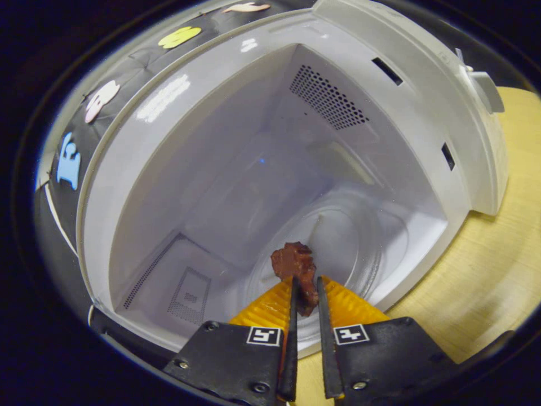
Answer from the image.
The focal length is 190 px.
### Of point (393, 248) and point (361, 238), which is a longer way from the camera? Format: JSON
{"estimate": "point (361, 238)"}

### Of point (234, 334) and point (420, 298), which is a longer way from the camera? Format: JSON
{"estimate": "point (420, 298)"}

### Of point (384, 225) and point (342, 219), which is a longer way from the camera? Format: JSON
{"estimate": "point (342, 219)"}

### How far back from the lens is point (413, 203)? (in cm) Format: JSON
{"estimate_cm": 12.6}

